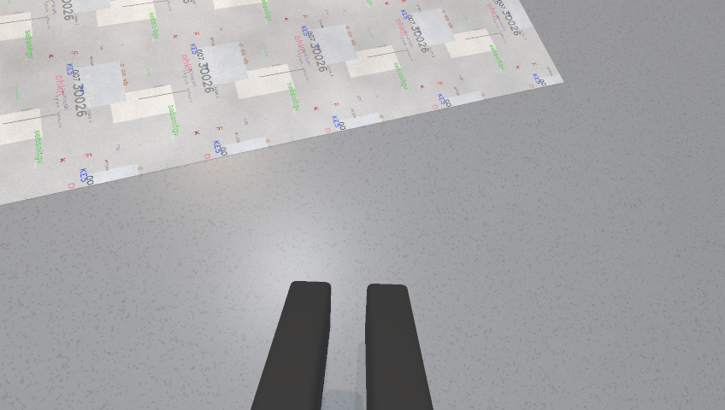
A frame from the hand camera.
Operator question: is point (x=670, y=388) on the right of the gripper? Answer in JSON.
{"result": true}
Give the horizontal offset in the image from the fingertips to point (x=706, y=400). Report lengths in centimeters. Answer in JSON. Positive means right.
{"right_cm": 15.2}
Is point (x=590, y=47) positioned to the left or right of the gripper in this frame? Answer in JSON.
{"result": "right"}
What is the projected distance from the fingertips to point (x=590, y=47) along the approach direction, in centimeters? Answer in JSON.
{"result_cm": 14.1}
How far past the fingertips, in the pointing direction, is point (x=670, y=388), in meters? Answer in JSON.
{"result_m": 0.028}
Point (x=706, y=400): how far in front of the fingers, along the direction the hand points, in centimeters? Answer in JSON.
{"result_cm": 2.7}
